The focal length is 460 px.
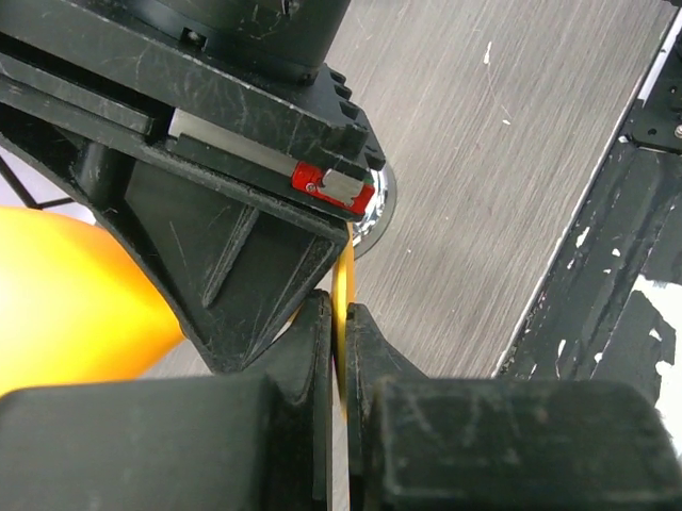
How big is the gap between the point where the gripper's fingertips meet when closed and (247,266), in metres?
0.035

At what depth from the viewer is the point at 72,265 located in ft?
0.497

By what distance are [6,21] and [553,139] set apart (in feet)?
1.419

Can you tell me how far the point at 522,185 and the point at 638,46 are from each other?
160mm

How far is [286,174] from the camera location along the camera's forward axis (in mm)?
110

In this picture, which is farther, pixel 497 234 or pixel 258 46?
pixel 497 234

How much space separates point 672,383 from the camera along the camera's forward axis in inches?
12.70

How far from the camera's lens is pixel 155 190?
0.121 metres

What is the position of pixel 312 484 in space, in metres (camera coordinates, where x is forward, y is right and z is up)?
(0.062, -0.004, -0.031)

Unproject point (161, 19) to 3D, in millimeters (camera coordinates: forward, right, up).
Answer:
(93, -36, 47)

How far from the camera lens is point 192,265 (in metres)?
0.135

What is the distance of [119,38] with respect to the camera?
0.280 feet

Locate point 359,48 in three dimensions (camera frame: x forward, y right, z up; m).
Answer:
(0.590, 0.024, 0.266)

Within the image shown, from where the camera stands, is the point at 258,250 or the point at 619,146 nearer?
the point at 258,250

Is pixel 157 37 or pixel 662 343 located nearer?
pixel 157 37

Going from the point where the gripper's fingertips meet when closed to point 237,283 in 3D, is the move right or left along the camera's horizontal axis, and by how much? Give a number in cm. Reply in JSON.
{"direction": "left", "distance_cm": 3.2}

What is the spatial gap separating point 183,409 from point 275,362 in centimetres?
6.0

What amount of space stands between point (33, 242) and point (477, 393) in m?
0.163

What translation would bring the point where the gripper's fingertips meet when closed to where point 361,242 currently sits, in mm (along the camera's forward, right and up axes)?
(340, 22, 33)

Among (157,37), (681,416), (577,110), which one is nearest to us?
(157,37)

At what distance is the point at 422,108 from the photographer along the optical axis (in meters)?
0.512

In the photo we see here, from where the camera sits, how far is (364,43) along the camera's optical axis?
23.16 inches

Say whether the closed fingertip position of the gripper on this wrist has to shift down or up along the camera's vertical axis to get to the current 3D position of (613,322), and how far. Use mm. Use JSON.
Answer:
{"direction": "down", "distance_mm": 34}

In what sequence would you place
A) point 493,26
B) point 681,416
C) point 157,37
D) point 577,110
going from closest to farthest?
point 157,37
point 681,416
point 577,110
point 493,26

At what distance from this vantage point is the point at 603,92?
0.411m

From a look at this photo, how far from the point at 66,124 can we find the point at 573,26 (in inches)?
19.37

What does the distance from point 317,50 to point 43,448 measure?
0.098 meters
